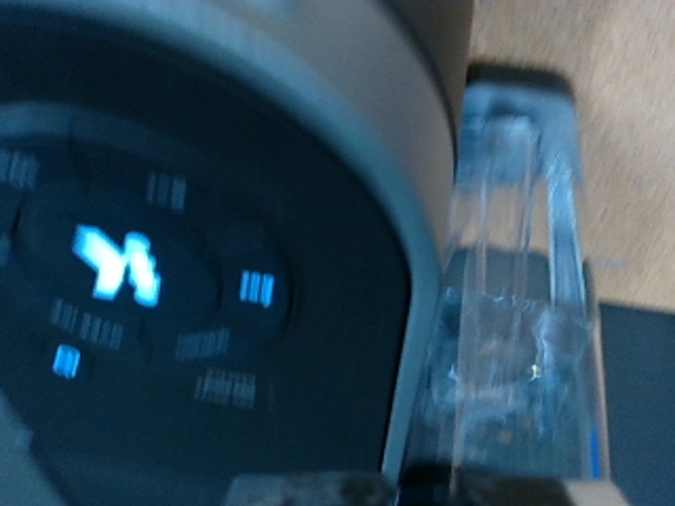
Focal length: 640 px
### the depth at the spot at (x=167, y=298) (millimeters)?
128mm

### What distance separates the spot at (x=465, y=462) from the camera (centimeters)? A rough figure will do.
22cm

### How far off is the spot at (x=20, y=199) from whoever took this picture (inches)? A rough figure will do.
4in

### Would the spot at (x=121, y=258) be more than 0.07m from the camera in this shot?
yes

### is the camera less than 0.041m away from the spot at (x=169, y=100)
no

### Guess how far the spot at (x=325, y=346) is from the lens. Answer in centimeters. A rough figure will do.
13cm

